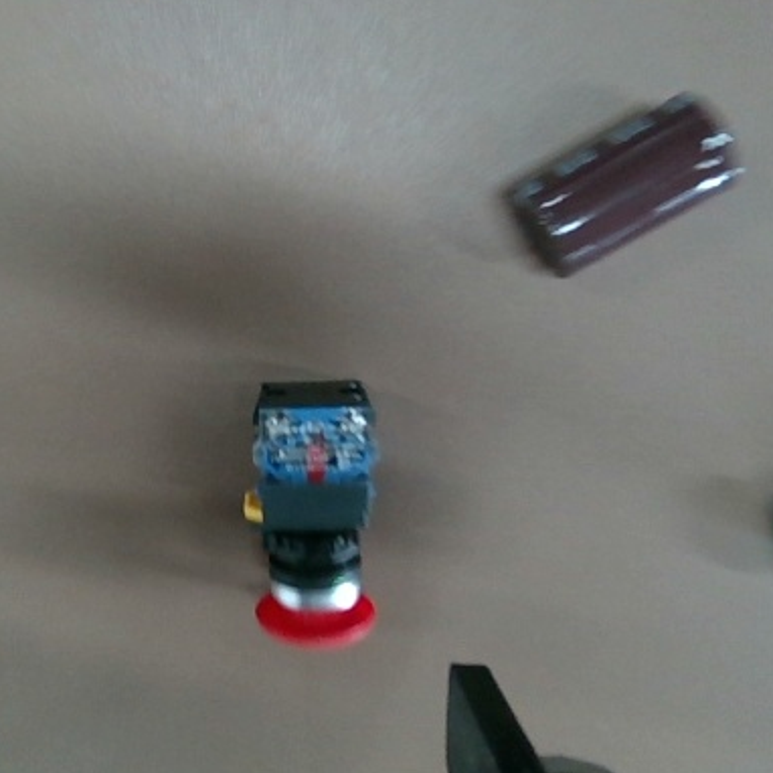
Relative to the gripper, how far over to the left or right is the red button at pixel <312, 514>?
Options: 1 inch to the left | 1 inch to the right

1 inch to the right

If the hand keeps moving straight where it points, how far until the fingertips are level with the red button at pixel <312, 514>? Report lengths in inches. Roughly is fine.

3 inches.

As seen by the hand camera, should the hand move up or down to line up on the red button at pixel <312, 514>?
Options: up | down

up

